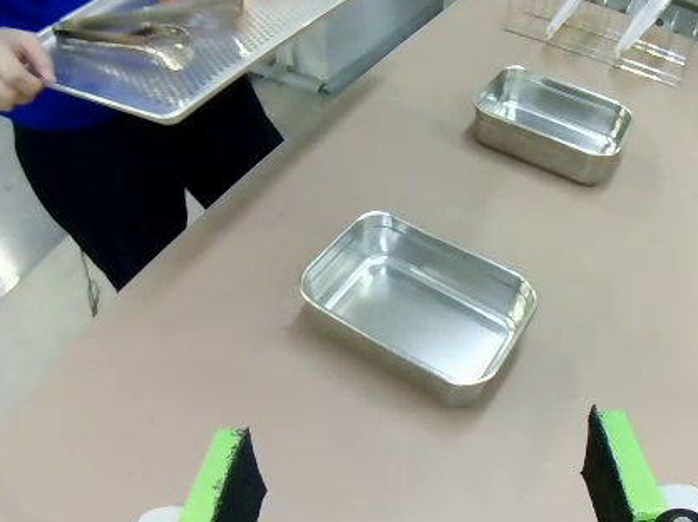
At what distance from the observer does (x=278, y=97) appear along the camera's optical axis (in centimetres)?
235.8

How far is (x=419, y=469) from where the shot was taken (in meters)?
0.46

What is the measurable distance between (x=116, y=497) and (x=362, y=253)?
0.32 metres

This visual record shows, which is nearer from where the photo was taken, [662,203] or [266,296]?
[266,296]

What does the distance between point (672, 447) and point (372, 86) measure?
588mm

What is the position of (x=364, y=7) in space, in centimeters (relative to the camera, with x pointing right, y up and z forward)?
(4.5, 99.4, 224.9)

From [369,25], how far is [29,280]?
1604 millimetres

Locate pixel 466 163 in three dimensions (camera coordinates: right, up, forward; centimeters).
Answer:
(13.7, 11.5, 69.8)

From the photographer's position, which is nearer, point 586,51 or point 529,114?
point 529,114

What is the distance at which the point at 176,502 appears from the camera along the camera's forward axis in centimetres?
44.0

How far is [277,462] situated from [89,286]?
1448mm

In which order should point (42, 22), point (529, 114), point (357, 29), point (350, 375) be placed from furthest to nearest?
1. point (357, 29)
2. point (529, 114)
3. point (42, 22)
4. point (350, 375)

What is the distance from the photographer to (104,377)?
518 mm

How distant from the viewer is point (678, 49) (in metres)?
0.91

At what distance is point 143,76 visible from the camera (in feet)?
1.74

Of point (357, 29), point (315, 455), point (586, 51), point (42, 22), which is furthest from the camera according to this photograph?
point (357, 29)

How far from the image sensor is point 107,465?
18.15 inches

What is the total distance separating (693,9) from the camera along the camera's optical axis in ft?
5.28

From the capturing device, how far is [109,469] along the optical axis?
1.508 ft

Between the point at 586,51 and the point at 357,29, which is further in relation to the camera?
the point at 357,29

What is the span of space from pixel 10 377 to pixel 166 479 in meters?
1.36

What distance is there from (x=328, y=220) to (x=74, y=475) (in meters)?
0.36

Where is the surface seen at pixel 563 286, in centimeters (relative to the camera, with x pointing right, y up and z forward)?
(21.1, -2.6, 57.5)
